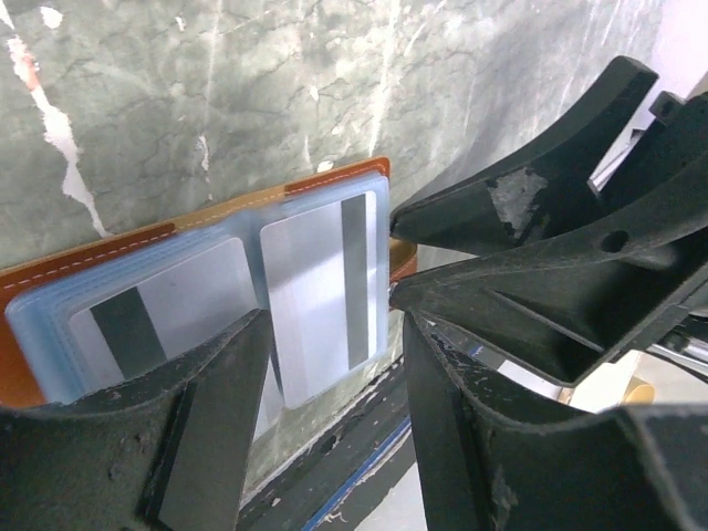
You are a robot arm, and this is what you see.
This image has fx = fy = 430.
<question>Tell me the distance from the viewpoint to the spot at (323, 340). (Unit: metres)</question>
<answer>0.185 metres</answer>
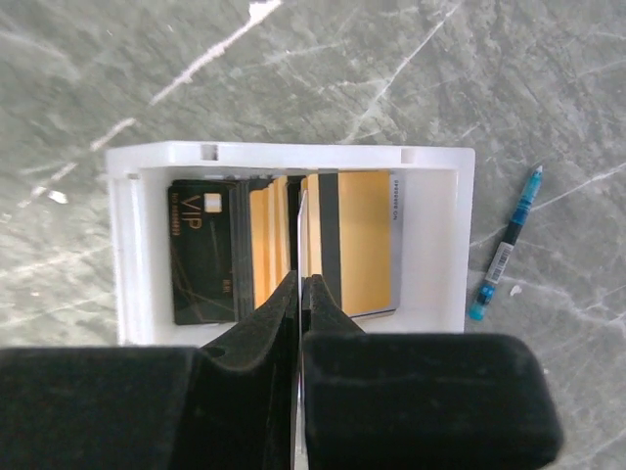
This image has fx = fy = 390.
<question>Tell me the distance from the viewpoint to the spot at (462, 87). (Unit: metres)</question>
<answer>0.260 metres</answer>
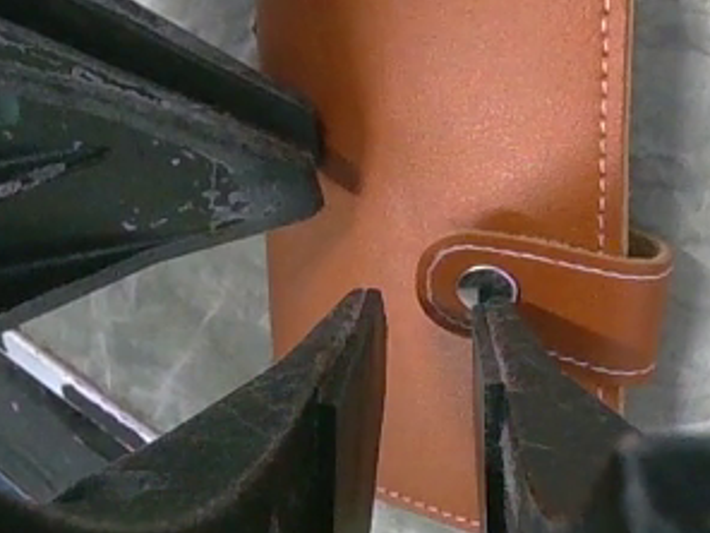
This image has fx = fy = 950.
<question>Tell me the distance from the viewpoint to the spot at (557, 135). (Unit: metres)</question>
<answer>0.138 metres</answer>
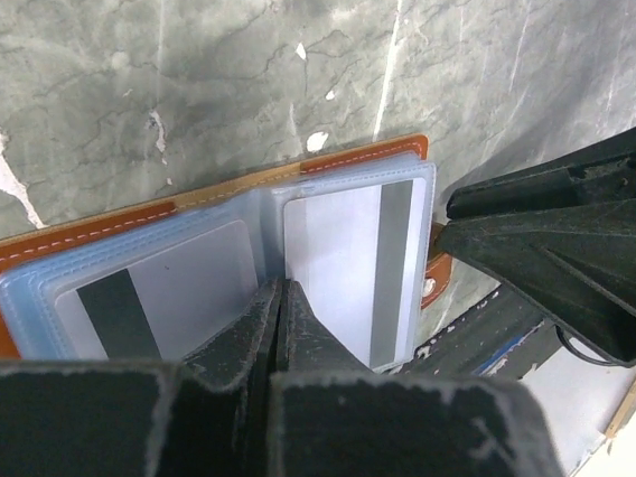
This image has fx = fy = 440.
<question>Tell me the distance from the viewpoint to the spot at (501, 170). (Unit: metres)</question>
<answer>0.219 metres</answer>
